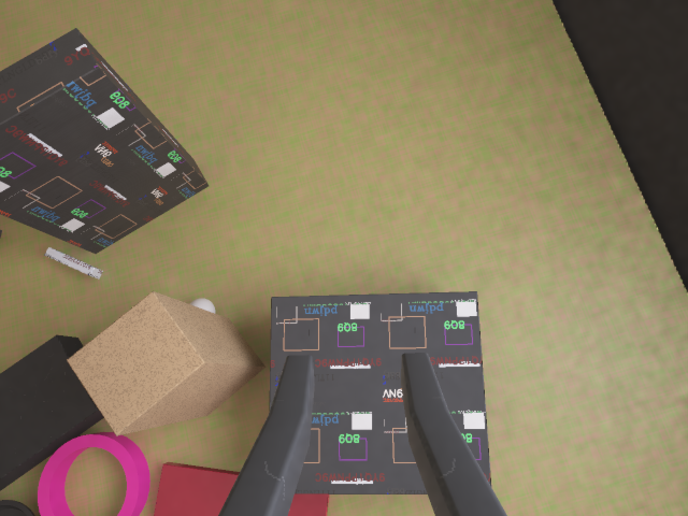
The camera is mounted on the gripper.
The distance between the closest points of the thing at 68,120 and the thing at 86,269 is 0.5 inches.
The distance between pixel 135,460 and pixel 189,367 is 8.3 inches.
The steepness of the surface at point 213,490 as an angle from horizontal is 0°.
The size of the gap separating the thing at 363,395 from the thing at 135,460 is 5.4 inches.
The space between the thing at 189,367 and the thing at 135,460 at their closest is 2.9 inches.
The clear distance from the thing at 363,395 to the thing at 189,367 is 1.0 inches.
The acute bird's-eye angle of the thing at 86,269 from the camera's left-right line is 24°.
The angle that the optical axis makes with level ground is 76°.
